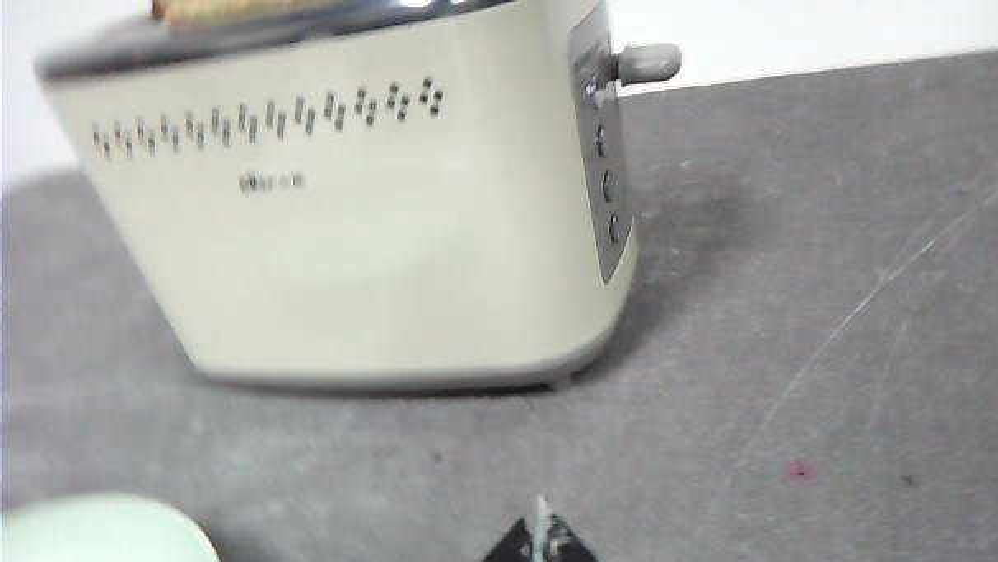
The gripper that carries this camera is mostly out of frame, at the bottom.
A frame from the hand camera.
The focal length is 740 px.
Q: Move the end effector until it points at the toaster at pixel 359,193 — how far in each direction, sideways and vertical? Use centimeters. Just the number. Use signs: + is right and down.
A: (-7.4, -3.8)
